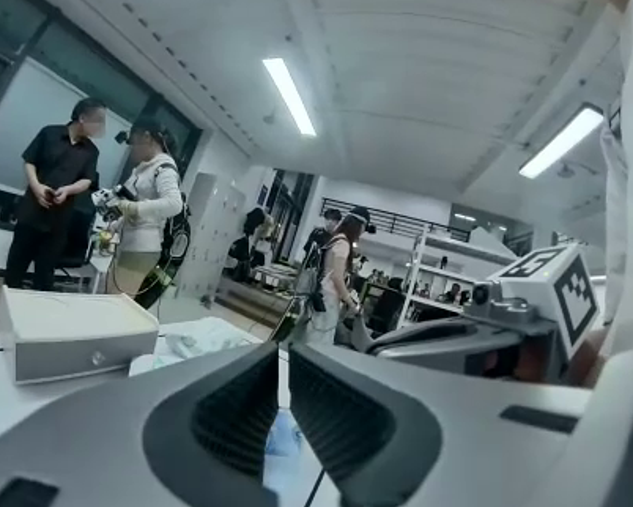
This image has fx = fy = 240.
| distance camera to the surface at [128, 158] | 2.3 meters |
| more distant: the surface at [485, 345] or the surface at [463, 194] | The surface at [463, 194] |
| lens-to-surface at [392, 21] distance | 1.3 meters |
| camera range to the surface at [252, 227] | 4.6 meters |
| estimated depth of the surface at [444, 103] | 2.0 meters |
